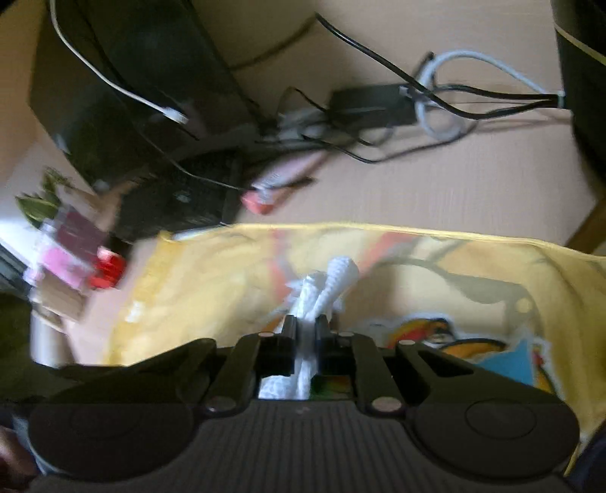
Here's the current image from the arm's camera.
**Question:** Is the camera closer to the black power brick @ column 373, row 104 than to the white knitted sock @ column 333, row 281?
(A) No (B) Yes
**Answer:** A

**Question:** Report the depth value at the spot at column 326, row 215.
(A) 65.9cm (B) 28.2cm (C) 43.1cm (D) 18.5cm
**Answer:** B

**Question:** Can you tell how far the spot at column 284, row 309 is from the camera?
(A) 49.9cm (B) 34.7cm (C) 71.9cm (D) 24.1cm
**Answer:** D

**Question:** The spot at column 148, row 222 or the spot at column 275, row 296: which one is farther away from the camera?
(A) the spot at column 275, row 296 (B) the spot at column 148, row 222
**Answer:** B

**Question:** Looking at this photo, what's the depth of the spot at column 504, row 88?
(A) 55.6cm (B) 87.3cm (C) 22.5cm (D) 35.4cm
**Answer:** C

**Question:** Camera distance of the spot at column 262, row 273?
(A) 13.3cm (B) 56.9cm (C) 117.6cm (D) 27.6cm
**Answer:** D

**Question:** Could you tell me how far apart the white knitted sock @ column 333, row 281 and the black power brick @ column 373, row 104 really are?
(A) 11.9cm (B) 24.7cm
**Answer:** B

